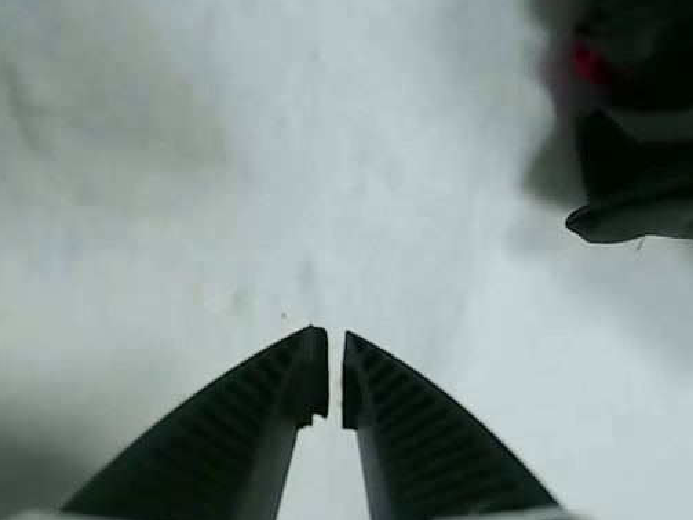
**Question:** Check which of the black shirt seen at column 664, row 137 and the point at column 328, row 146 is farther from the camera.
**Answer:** The point at column 328, row 146

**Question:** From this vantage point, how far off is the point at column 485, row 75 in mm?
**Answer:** 179 millimetres

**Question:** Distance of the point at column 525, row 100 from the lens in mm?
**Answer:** 181 millimetres

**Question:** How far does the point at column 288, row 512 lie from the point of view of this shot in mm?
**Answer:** 203 millimetres

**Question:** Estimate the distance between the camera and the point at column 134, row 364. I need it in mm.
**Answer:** 189 millimetres

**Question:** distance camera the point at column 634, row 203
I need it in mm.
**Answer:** 155 millimetres

